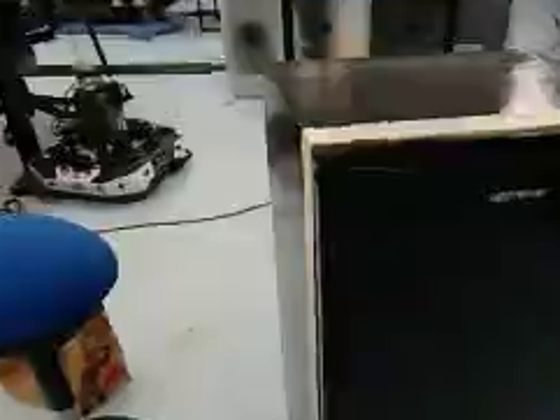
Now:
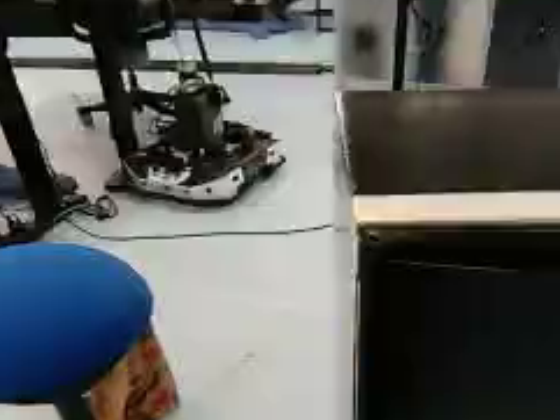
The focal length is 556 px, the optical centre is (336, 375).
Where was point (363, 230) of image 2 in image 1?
[312, 153]
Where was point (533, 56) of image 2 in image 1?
[411, 44]
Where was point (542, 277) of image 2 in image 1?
[448, 175]
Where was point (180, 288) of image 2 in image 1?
hidden
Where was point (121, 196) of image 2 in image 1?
[30, 198]
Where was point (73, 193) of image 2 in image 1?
out of view
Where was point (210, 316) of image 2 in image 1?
[144, 300]
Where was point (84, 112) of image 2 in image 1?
out of view
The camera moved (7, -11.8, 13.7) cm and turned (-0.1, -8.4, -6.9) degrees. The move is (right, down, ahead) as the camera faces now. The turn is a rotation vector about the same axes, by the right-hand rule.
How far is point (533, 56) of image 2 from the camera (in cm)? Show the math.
In image 1: (411, 44)
Lens distortion: small
With the camera's turn undone = (411, 44) rotated by (0.1, 8.4, 6.9) degrees = (538, 47)
Shift in y = 47 - 56 = -9 px, too small to triangulate
Depth by eye: about 294.1 cm
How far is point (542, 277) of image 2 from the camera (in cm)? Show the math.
In image 1: (448, 175)
Lens distortion: small
With the camera's turn undone = (448, 175) rotated by (0.1, 8.4, 6.9) degrees = (561, 185)
Shift in y = 185 - 277 = -92 px
Pixels from centre = 185 - 375 = -190 px
Depth = (focal length * move down - pixels from centre * move ahead) / shift = (556 * (-11.8) - (-190) * 13.7) / (-92) = (-6560.8 - (-2603)) / (-92) = -3957.8 / (-92) = 43.0 cm
